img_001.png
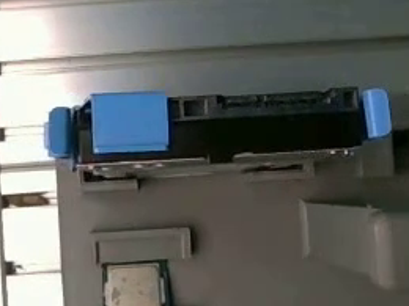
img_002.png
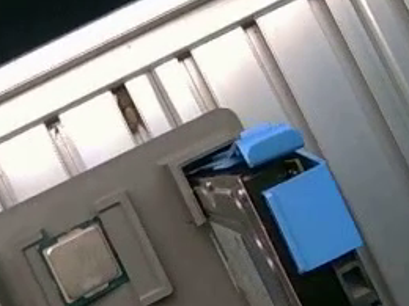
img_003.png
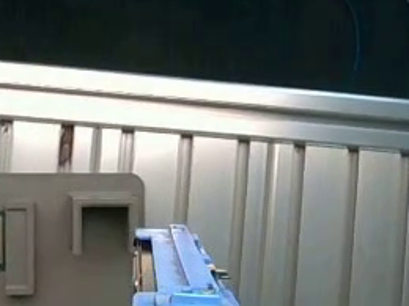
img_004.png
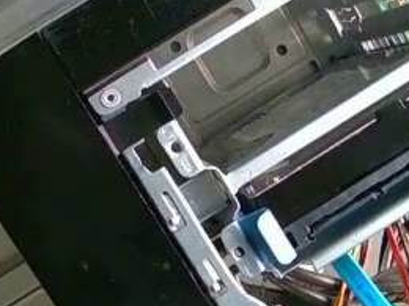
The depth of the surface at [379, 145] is 0.19 metres.
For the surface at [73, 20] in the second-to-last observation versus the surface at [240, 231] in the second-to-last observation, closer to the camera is the surface at [240, 231] in the second-to-last observation.
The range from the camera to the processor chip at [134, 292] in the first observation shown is 0.35 metres.
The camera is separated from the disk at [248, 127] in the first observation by 0.22 metres.
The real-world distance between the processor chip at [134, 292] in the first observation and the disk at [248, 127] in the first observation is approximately 0.17 metres.
